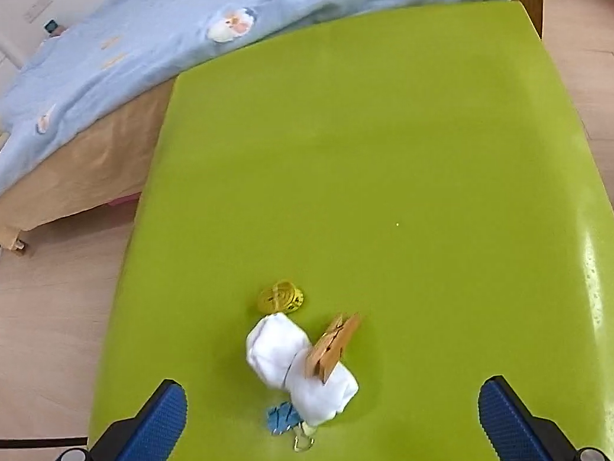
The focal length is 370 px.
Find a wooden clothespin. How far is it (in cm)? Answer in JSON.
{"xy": [332, 352], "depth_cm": 19.0}
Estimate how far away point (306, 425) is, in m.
0.217
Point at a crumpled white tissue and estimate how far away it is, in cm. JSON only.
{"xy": [296, 370], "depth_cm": 19.4}
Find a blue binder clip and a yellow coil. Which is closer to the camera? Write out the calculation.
Blue binder clip: at (284, 418), depth ≈ 21.4 cm
Yellow coil: at (280, 297), depth ≈ 24.3 cm
Comparison: 21.4 < 24.3
Closer to the camera: blue binder clip
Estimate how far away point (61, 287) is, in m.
1.024
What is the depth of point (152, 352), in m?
0.277
